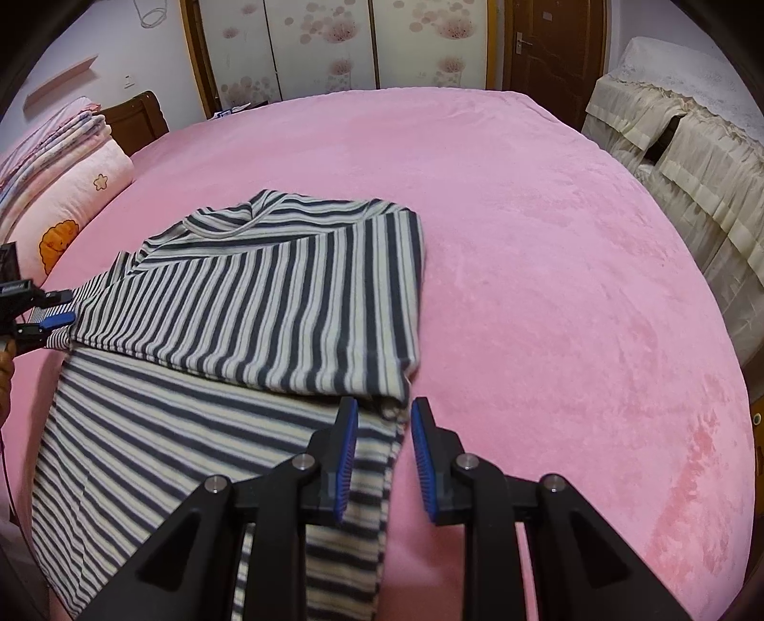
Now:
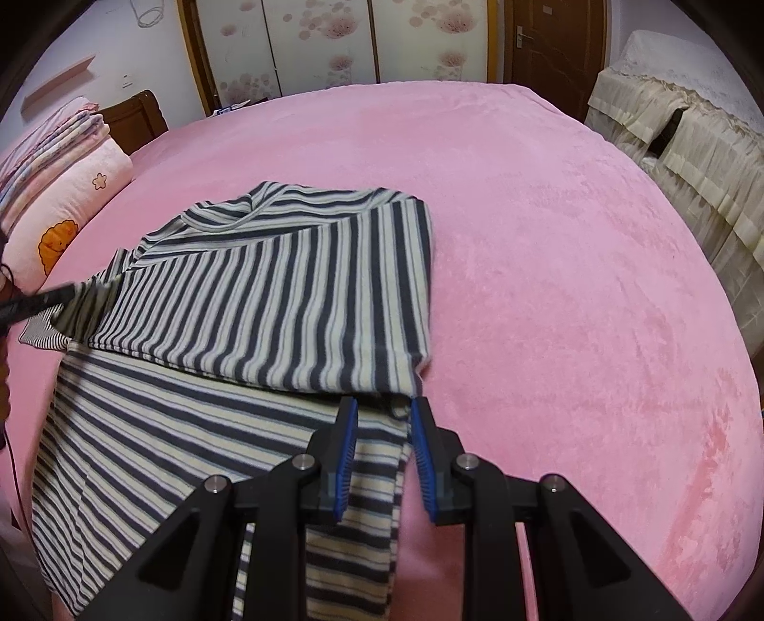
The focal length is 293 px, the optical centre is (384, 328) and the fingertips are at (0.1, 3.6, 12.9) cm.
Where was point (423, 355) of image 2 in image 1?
[411, 359]
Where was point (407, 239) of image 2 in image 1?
[399, 249]
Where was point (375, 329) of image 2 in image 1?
[367, 335]
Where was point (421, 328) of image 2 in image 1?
[410, 334]
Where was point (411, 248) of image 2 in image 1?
[403, 257]
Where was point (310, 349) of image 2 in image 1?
[307, 353]
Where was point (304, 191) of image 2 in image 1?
[302, 200]
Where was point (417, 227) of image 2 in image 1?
[409, 237]
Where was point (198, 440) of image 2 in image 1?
[200, 438]
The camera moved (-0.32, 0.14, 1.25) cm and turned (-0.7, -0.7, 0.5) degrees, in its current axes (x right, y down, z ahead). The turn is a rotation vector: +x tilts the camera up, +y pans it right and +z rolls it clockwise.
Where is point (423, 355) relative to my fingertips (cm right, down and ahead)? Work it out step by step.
Same point in image 1: (411, 359)
Lens distortion: small
Without the rotation = (411, 359) rotated by (0.7, 0.7, -0.5) degrees = (415, 355)
Disparity in x = 415 - 423 = -8 px, too small to triangulate
Depth ~ 16.3 cm
Right of the camera = (x - centre x) * depth / focal length = (423 - 384) * 16.3 / 293 = 2.2 cm
Down from the camera = (y - centre y) * depth / focal length = (355 - 328) * 16.3 / 293 = 1.5 cm
From the fingertips = (right, down, depth) - fingertips = (2.2, 1.5, 16.3) - (0.1, 3.6, 12.9) = (2.1, -2.1, 3.4) cm
Would closing now pinch that exact spot? no
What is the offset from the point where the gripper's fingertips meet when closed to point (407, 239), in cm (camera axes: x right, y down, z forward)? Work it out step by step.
Same point in image 1: (399, 249)
Lens distortion: small
Without the rotation = (399, 249) rotated by (0.7, 0.7, -0.5) degrees = (402, 245)
Disparity in y = 245 - 239 = 6 px, too small to triangulate
Depth ~ 21.4 cm
Right of the camera ~ 1.7 cm
Down from the camera ~ -6.8 cm
From the fingertips = (right, down, depth) - fingertips = (1.7, -6.8, 21.4) - (0.1, 3.6, 12.9) = (1.6, -10.4, 8.5) cm
Would closing now pinch that exact spot? no
